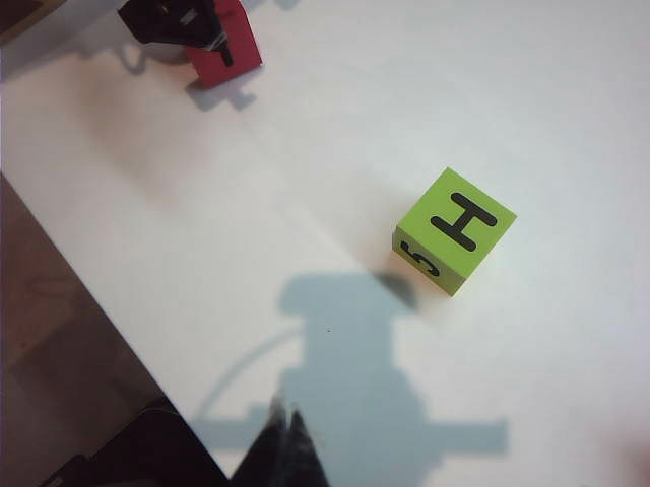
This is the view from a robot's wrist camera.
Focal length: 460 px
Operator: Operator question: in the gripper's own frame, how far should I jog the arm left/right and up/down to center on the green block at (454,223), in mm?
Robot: To center the green block at (454,223) on the tool axis, the gripper moves 79 millimeters to the right and 52 millimeters down.
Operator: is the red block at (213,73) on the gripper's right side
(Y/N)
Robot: N
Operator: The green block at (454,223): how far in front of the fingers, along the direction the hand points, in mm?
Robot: That'd be 179 millimeters.
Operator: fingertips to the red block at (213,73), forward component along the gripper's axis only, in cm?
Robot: Approx. 31.4 centimeters.
